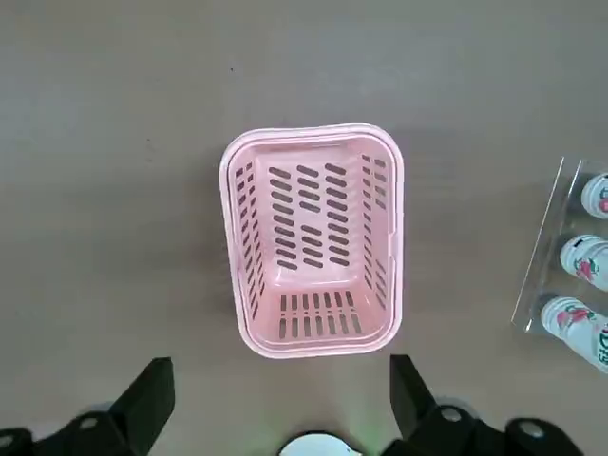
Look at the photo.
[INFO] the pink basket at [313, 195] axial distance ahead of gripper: 41.0cm
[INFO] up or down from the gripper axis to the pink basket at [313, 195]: up
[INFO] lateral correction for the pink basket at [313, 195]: 2.0cm to the right
